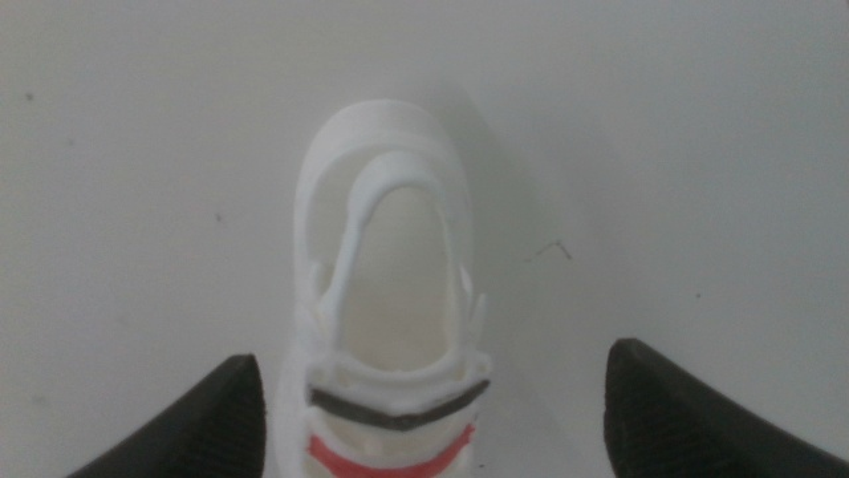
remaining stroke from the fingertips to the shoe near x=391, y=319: 43mm.
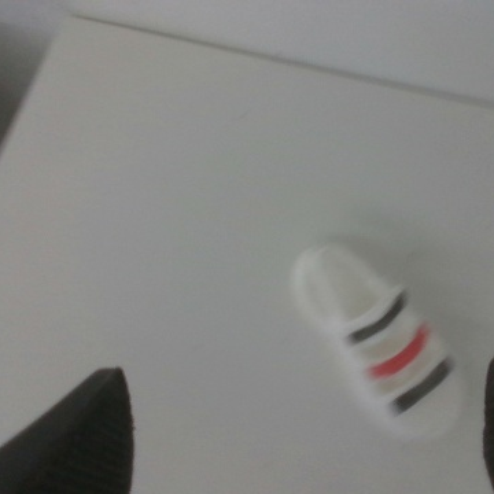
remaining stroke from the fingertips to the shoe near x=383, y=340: 195mm.
